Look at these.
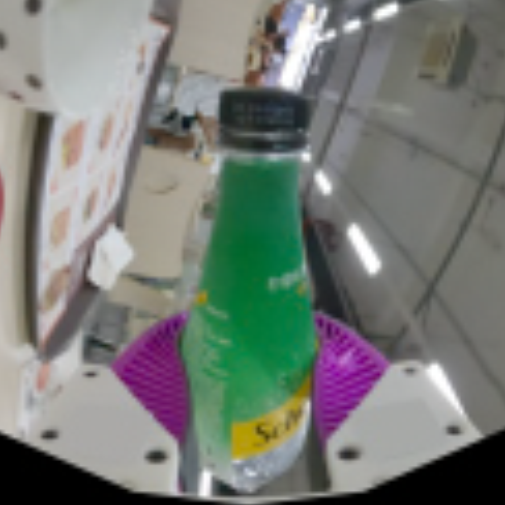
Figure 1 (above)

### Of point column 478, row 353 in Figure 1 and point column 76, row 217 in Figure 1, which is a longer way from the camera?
Point column 478, row 353 in Figure 1 lies farther out.

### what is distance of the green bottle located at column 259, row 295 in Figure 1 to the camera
Looks like 9.6 cm.

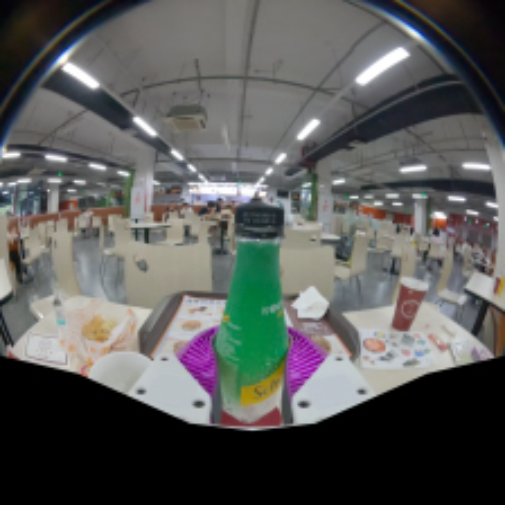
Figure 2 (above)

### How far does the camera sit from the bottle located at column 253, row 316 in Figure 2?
It's roughly 9.1 cm from the lens.

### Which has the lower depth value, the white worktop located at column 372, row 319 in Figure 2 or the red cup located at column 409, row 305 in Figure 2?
The red cup, by the look of it.

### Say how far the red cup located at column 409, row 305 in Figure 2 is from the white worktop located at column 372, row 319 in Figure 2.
That's roughly 11.6 cm.

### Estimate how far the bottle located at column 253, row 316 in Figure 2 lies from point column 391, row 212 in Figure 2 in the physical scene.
Looks like 863.4 cm.

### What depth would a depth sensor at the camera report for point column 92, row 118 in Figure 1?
About 30.1 cm from the camera.

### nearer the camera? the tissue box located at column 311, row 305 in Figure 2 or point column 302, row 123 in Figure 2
The tissue box located at column 311, row 305 in Figure 2 is in front.

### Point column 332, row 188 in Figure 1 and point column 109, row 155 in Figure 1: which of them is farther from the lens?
The farther one is point column 332, row 188 in Figure 1.

